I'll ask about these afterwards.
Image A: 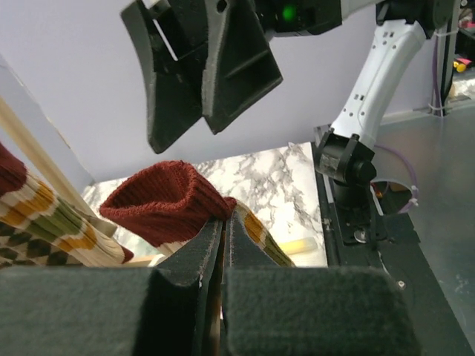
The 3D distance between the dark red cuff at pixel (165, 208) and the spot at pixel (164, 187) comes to 2.4 centimeters.
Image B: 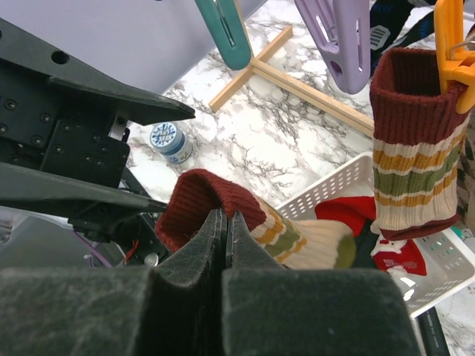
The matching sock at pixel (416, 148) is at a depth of 17.4 centimeters.
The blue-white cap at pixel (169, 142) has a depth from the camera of 58.0 centimeters.
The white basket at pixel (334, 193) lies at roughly 49.0 centimeters from the camera.
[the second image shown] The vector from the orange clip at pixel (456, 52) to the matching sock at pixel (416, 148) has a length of 5.8 centimeters.
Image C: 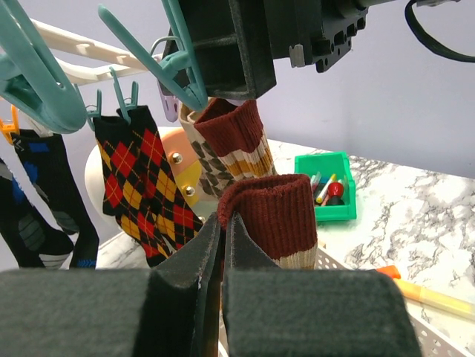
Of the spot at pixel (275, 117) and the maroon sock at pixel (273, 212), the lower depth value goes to the maroon sock at pixel (273, 212).
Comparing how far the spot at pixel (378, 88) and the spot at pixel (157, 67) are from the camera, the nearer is the spot at pixel (157, 67).
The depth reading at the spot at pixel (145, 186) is 45.7 centimeters.
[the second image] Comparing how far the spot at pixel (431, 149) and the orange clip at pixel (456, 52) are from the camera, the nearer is the orange clip at pixel (456, 52).
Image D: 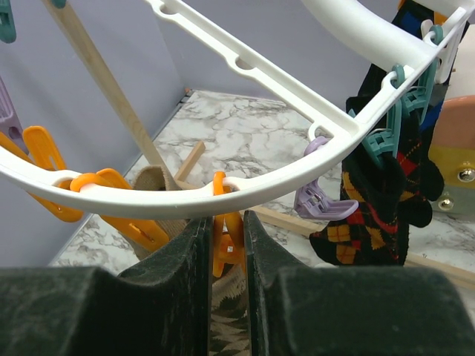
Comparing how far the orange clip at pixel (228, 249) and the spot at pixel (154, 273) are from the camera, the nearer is the spot at pixel (154, 273).
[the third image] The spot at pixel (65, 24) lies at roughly 56.2 centimeters from the camera.
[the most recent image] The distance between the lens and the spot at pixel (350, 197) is 27.1 centimeters.
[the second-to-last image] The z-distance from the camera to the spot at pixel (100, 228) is 70.7 centimeters.
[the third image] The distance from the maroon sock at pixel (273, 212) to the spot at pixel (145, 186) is 35.3 centimeters.
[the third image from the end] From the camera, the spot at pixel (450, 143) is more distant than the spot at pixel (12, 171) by 2.3 centimeters.
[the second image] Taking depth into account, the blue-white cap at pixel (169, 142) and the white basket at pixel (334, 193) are 32.7 centimeters apart.
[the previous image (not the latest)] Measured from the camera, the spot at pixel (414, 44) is 62.4 centimeters away.
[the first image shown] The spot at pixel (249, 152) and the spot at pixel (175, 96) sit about 65.1 centimeters from each other.
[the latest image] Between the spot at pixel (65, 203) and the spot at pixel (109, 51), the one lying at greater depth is the spot at pixel (109, 51).
